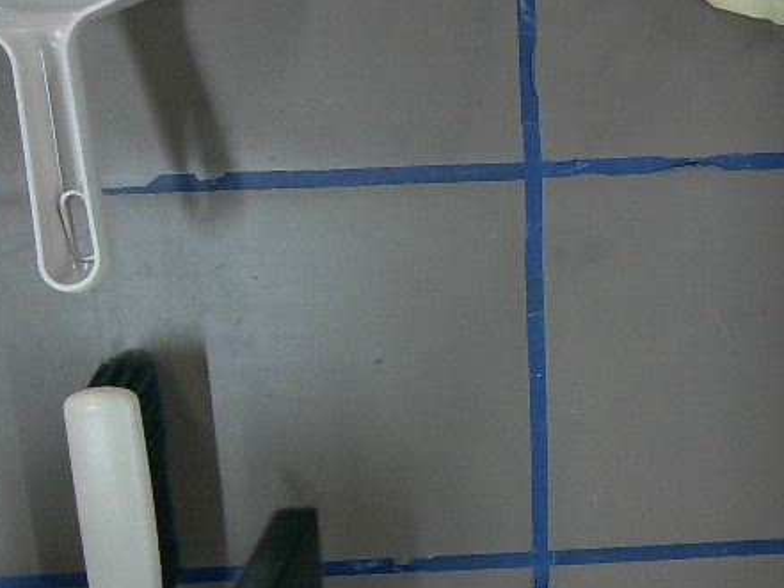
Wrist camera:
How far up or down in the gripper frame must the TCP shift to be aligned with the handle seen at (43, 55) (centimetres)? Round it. The gripper's vertical error to the handle seen at (43, 55), expressed in its own frame, is 11 centimetres up.
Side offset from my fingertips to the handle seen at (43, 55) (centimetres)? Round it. Roughly 23 centimetres to the left for the handle seen at (43, 55).
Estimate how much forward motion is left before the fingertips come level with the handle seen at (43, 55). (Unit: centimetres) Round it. Roughly 25 centimetres ahead of the tips.
